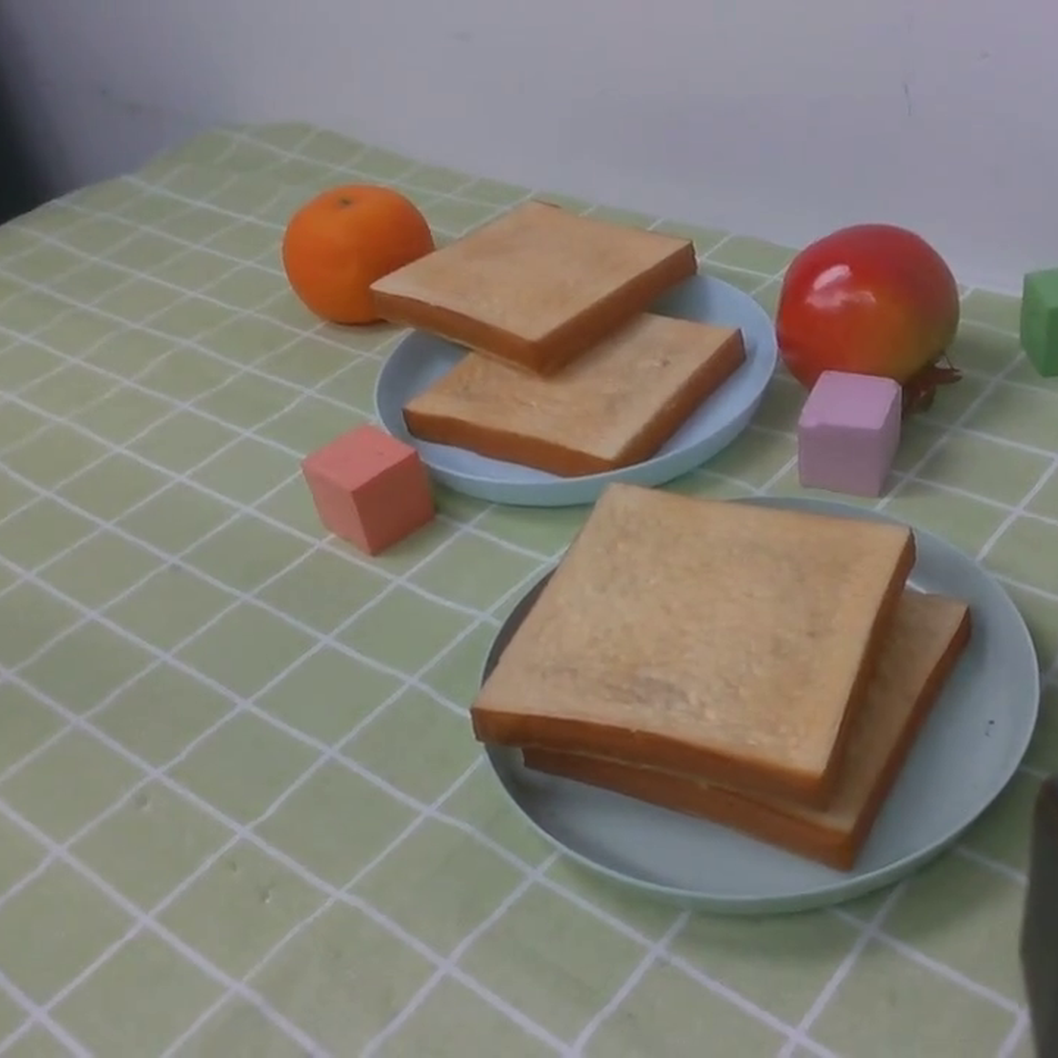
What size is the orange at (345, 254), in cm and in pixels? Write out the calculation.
Physical size ≈ 7.4 cm
Opposite edges: (306, 306), (394, 192)
Size in pixels = √((394 - 306)² + (306 - 192)²) = 144 px
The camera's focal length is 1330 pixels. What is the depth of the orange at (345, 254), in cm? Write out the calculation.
Distance from the camera = focal length · physical size / size in pixels = 1330 · 7.4 / 144 = 68.3 cm
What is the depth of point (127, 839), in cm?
44.8
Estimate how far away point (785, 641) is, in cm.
42.3
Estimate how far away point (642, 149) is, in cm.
75.1
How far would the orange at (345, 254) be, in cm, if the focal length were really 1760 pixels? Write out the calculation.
Distance from the camera = focal length · physical size / size in pixels = 1760 · 7.4 / 144 = 90.4 cm
